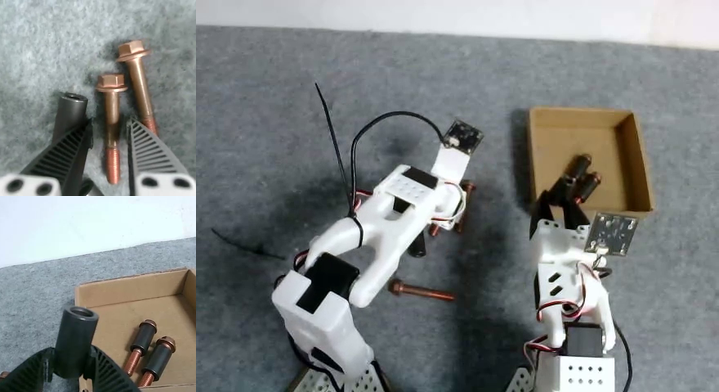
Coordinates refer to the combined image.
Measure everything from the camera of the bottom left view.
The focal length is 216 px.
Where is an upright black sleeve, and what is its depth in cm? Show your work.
Pixel: (74, 338)
Endpoints: (64, 378), (82, 307)
Size in pixels = sqrt((82 - 64)^2 + (378 - 307)^2) = 73 px
Real size ≈ 4.1 cm
Depth = focal length * real size / size in pixels = 216 * 4.1 / 73 = 12.1 cm
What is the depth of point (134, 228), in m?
0.430
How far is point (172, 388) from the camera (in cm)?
17.7
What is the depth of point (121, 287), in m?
0.297
